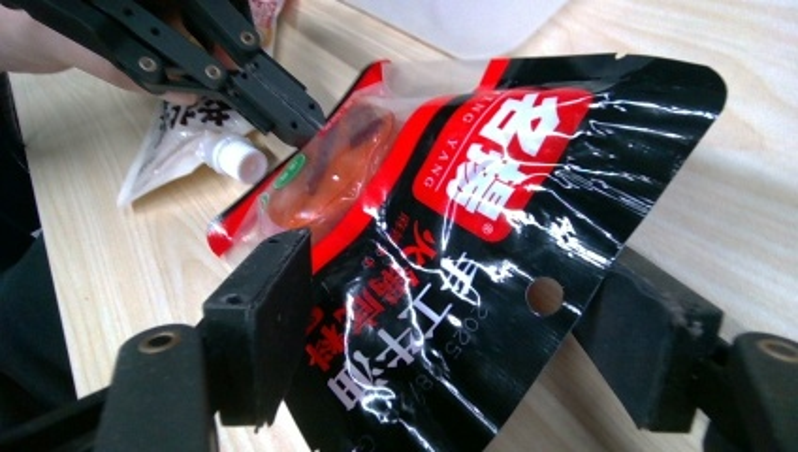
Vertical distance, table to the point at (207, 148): 17 mm
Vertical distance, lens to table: 128 mm
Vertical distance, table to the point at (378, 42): 0 mm
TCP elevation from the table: 30 mm
